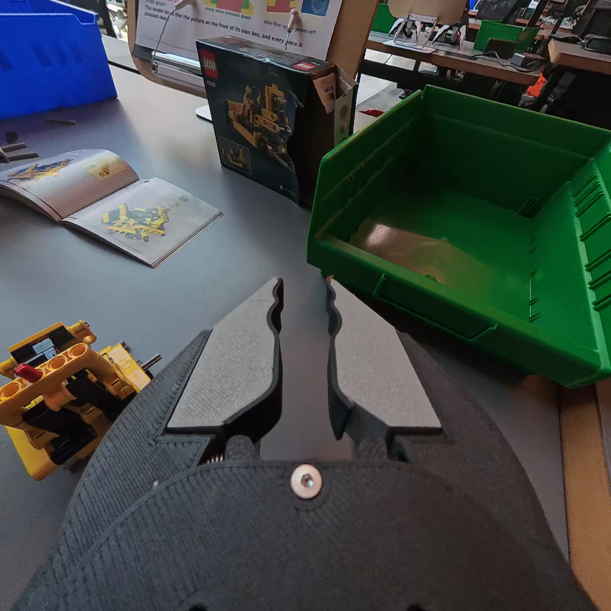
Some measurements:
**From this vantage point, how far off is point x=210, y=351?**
3.4 inches

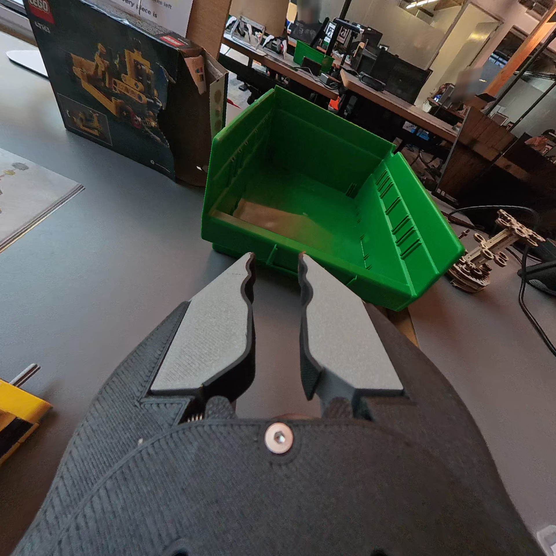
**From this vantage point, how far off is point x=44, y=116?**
10.8 inches

